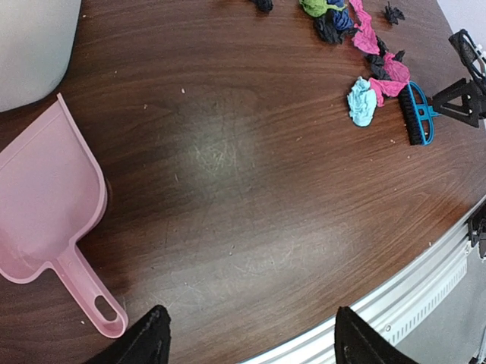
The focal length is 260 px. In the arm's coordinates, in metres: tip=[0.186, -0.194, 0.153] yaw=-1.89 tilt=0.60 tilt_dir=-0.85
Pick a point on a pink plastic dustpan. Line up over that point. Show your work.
Pink plastic dustpan: pixel (45, 205)
Spot straight below the gripper: (200, 258)
Gap right in the picture ≈ -0.150 m
Gap up in the picture ≈ 0.045 m
Picture right, in the arm's axes = (cos(yaw), sin(yaw)) = (cos(-1.89), sin(-1.89)) = (-0.314, -0.949)
Picture up, in the arm's axes = (-sin(yaw), cos(yaw)) = (0.949, -0.314)
Move = gap right × picture right + gap up × picture up = -0.150 × (-0.314, -0.949) + 0.045 × (0.949, -0.314) = (0.090, 0.128) m
New position = tip + move = (0.186, -0.194) + (0.090, 0.128) = (0.276, -0.066) m
Length of the move = √(0.090² + 0.128²) = 0.156 m
Lined up already (within 0.02 m)? 0.156 ≥ 0.02, so no
